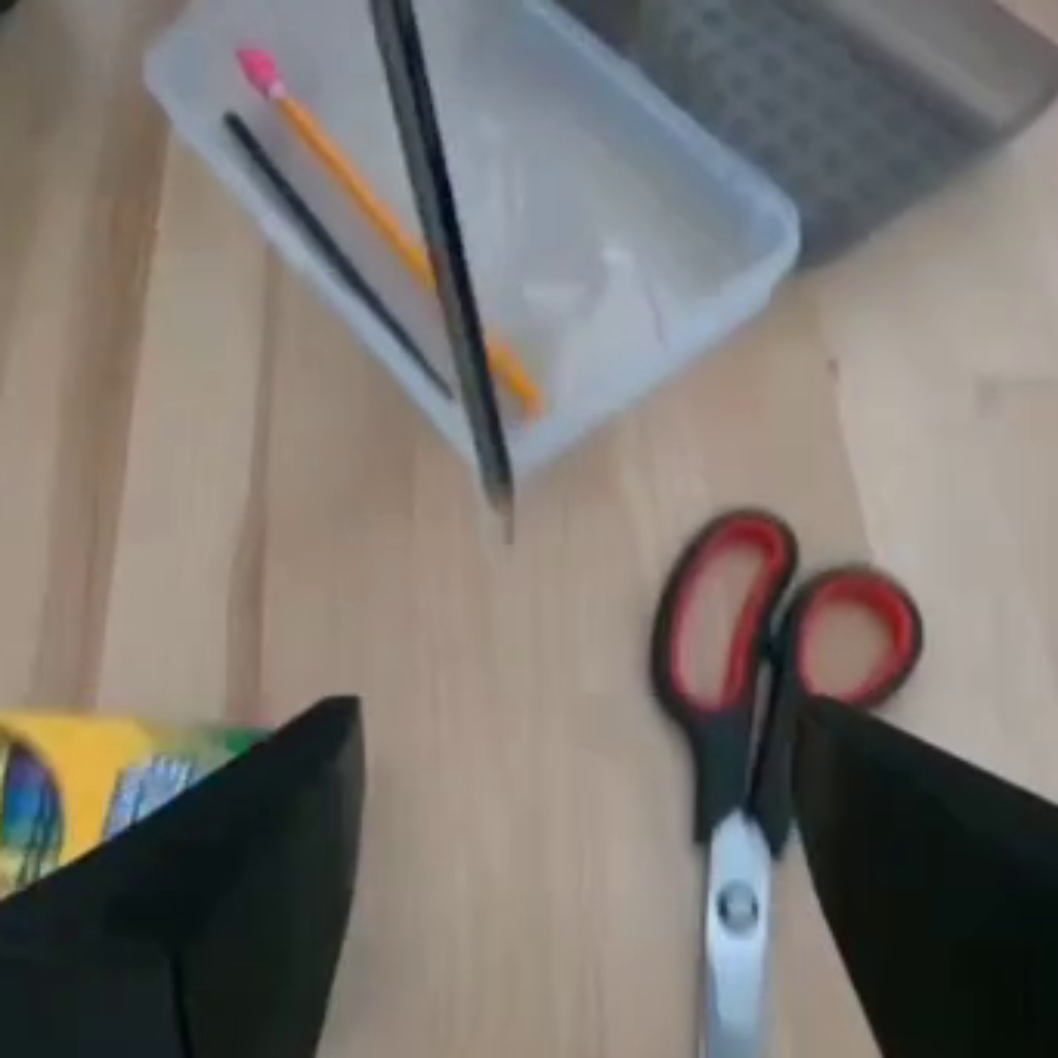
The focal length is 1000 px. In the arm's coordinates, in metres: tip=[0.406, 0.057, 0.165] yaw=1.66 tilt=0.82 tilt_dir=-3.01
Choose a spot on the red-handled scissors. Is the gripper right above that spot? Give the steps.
Red-handled scissors: at (737, 725)
Spot straight below the gripper: (546, 924)
Gap right in the picture ≈ 0.054 m
Gap up in the picture ≈ 0.051 m
Picture right, in the arm's axes = (cos(yaw), sin(yaw)) = (cos(1.66), sin(1.66)) = (-0.089, 0.996)
Picture up, in the arm's axes = (-sin(yaw), cos(yaw)) = (-0.996, -0.089)
Move = gap right * picture right + gap up * picture up = 0.054 * (-0.089, 0.996) + 0.051 * (-0.996, -0.089) = (-0.056, 0.049) m
Target = tip + move = (0.406, 0.057) + (-0.056, 0.049) = (0.350, 0.106) m
Length of the move = sqrt((-0.056)^2 + 0.049^2) = 0.074 m
Lined up (within 0.02 m)? 0.074 >= 0.02, so no
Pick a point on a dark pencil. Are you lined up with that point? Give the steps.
Dark pencil: at (236, 125)
Spot straight below the gripper: (546, 924)
Gap right in the picture ≈ -0.110 m
Gap up in the picture ≈ 0.285 m
Picture right, in the arm's axes = (cos(yaw), sin(yaw)) = (cos(1.66), sin(1.66)) = (-0.089, 0.996)
Picture up, in the arm's axes = (-sin(yaw), cos(yaw)) = (-0.996, -0.089)
Move = gap right * picture right + gap up * picture up = -0.110 * (-0.089, 0.996) + 0.285 * (-0.996, -0.089) = (-0.274, -0.135) m
Target = tip + move = (0.406, 0.057) + (-0.274, -0.135) = (0.132, -0.078) m
Length of the move = sqrt((-0.274)^2 + (-0.135)^2) = 0.305 m
Lined up (within 0.02 m)? 0.305 >= 0.02, so no
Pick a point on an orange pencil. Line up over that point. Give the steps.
Orange pencil: at (258, 63)
Spot straight below the gripper: (546, 924)
Gap right in the picture ≈ -0.100 m
Gap up in the picture ≈ 0.303 m
Picture right, in the arm's axes = (cos(yaw), sin(yaw)) = (cos(1.66), sin(1.66)) = (-0.089, 0.996)
Picture up, in the arm's axes = (-sin(yaw), cos(yaw)) = (-0.996, -0.089)
Move = gap right * picture right + gap up * picture up = -0.100 * (-0.089, 0.996) + 0.303 * (-0.996, -0.089) = (-0.293, -0.127) m
Target = tip + move = (0.406, 0.057) + (-0.293, -0.127) = (0.113, -0.070) m
Length of the move = sqrt((-0.293)^2 + (-0.127)^2) = 0.319 m
Lined up before moving (within 0.02 m)? 0.319 >= 0.02, so no
